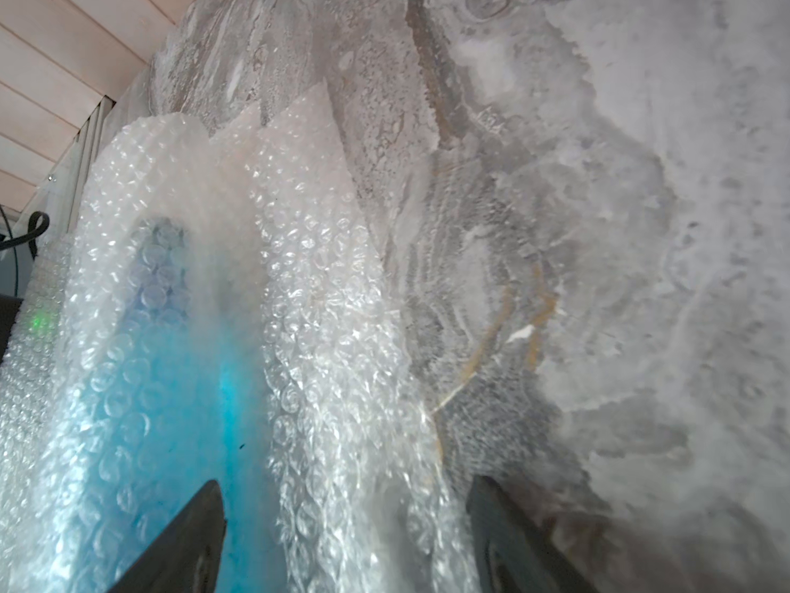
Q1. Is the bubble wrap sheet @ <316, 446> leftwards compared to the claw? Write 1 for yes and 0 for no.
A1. 1

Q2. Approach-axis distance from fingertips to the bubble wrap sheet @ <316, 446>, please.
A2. 34 millimeters

